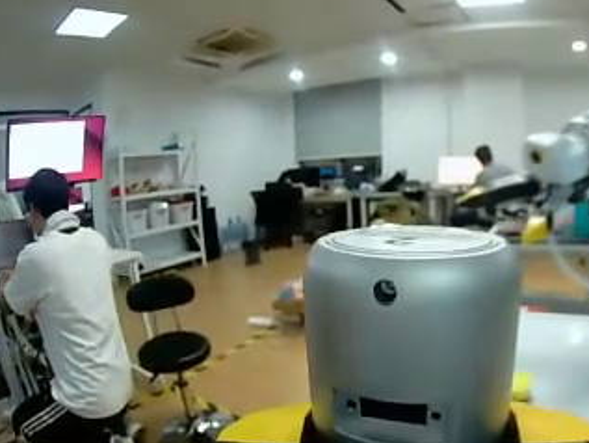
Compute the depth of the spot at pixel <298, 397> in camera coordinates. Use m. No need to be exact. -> 1.8 meters.
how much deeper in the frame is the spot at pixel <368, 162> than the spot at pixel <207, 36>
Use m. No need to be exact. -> 1.5 meters.
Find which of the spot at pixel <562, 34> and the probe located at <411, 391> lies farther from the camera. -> The spot at pixel <562, 34>.
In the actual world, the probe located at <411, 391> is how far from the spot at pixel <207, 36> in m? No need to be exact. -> 4.4 meters.
